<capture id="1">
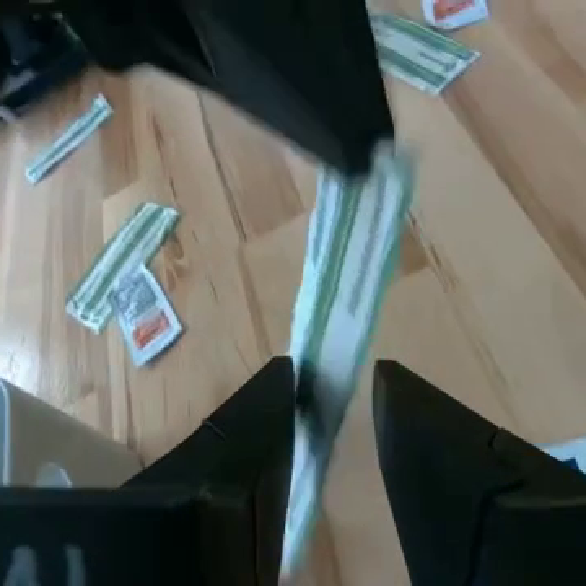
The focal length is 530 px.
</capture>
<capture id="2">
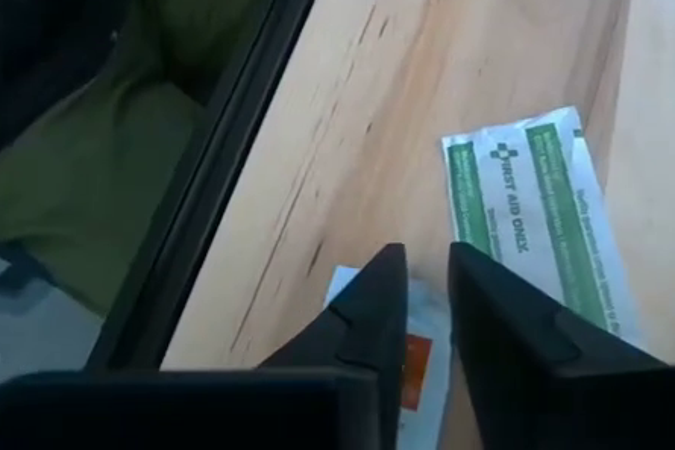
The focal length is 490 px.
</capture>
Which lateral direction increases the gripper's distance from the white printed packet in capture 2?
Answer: Left
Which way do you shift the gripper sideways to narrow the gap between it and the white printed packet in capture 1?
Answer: Left
